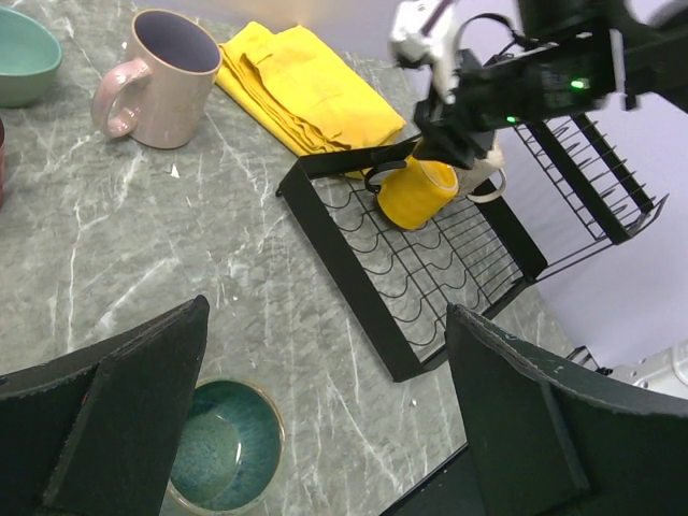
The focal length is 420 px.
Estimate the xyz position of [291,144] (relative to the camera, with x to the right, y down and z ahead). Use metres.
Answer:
(-0.071, -0.162, 0.588)

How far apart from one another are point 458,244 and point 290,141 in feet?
1.007

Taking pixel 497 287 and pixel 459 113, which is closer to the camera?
pixel 459 113

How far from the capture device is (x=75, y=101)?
447mm

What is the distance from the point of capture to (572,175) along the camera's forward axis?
18.27 inches

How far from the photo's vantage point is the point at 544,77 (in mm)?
326

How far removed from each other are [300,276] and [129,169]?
21.9 centimetres

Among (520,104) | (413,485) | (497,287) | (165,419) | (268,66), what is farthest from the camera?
(497,287)

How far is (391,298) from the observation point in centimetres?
53.5

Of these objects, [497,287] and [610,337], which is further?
[610,337]

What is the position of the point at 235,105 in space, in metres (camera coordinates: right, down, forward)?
(-0.148, -0.215, 0.581)

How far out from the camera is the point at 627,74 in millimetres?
290

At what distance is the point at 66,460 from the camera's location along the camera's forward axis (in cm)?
7.4

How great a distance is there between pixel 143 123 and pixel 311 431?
36.2 cm

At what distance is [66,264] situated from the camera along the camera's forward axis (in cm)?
36.5

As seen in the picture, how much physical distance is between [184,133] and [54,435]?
1.498 feet

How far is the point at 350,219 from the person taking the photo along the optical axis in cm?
56.7

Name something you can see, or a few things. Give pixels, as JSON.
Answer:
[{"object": "cream mug", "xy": [493, 186]}]
